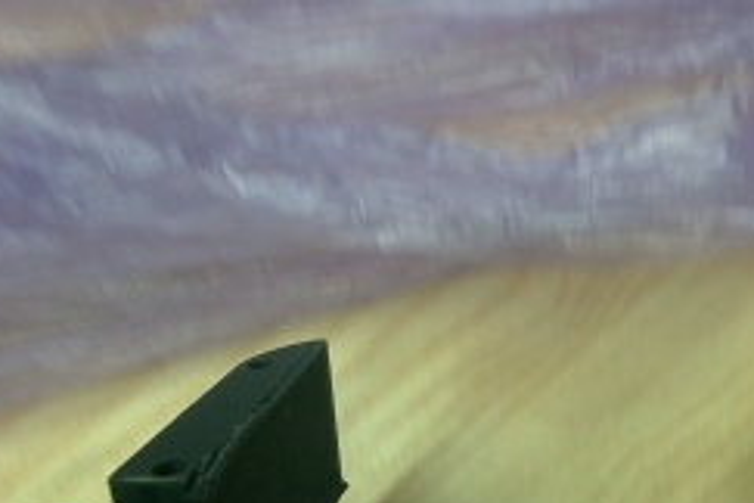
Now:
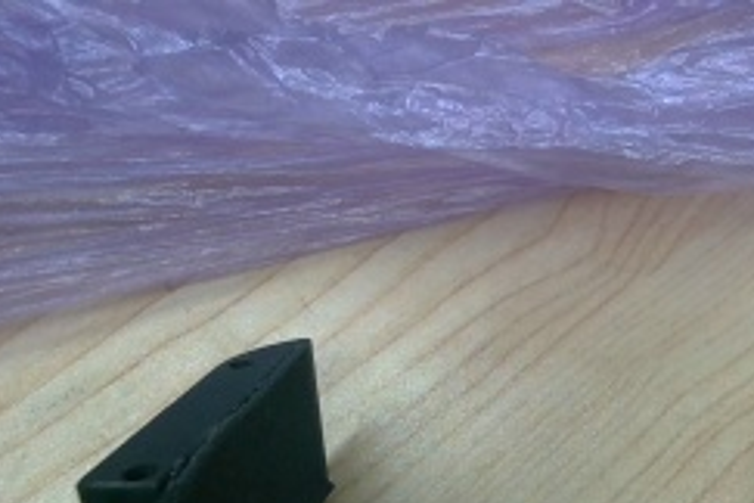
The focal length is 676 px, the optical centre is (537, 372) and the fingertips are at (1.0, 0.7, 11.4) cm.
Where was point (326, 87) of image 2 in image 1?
[287, 194]
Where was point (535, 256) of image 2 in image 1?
[499, 318]
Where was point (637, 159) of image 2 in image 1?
[579, 243]
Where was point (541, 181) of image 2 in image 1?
[495, 258]
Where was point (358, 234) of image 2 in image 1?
[331, 307]
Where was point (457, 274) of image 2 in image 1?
[425, 339]
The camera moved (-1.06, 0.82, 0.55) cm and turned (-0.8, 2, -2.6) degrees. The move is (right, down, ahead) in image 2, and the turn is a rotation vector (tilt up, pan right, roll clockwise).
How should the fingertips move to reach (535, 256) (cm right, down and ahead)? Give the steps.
Match in image 1: (499, 318)
Lens distortion: small
Corrected for the turn = (499, 318) rotated by (0.8, -2, 2.6) degrees = (478, 306)
Parallax in x = 478 - 535 = -57 px
Pixels from centre = 478 - 537 = -59 px
Depth = (focal length × move right - pixels from centre × move ahead) / parallax = (676 × (-1.06) - (-59) × 0.55) / (-57) = (-716.56 - (-32.45)) / (-57) = -684.11 / (-57) = 12.0 cm
Right of the camera = (x - centre x) × depth / focal length = (535 - 537) × 12.0 / 676 = 0.0 cm
Down from the camera = (y - centre y) × depth / focal length = (256 - 372) × 12.0 / 676 = -2.1 cm
Offset = (right, down, depth) - fingertips = (0.0, -2.1, 12.0) - (1.0, 0.7, 11.4) = (-1.0, -2.8, 0.6) cm
Between the fingers? no
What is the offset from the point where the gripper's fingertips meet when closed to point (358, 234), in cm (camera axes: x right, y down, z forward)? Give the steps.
Match in image 1: (331, 307)
Lens distortion: small
Corrected for the turn = (331, 307) rotated by (0.8, -2, 2.6) degrees = (308, 287)
Parallax in y = 287 - 234 = 53 px
Pixels from centre = 287 - 372 = -85 px
Depth = (focal length × move down - pixels from centre × move ahead) / parallax = (676 × 0.82 - (-85) × 0.55) / 53 = (554.32 - (-46.75)) / 53 = 601.07 / 53 = 11.3 cm
Right of the camera = (x - centre x) × depth / focal length = (358 - 537) × 11.3 / 676 = -3.0 cm
Down from the camera = (y - centre y) × depth / focal length = (234 - 372) × 11.3 / 676 = -2.3 cm
Offset = (right, down, depth) - fingertips = (-3.0, -2.3, 11.3) - (1.0, 0.7, 11.4) = (-4.0, -3.0, -0.1) cm
Between the fingers? no
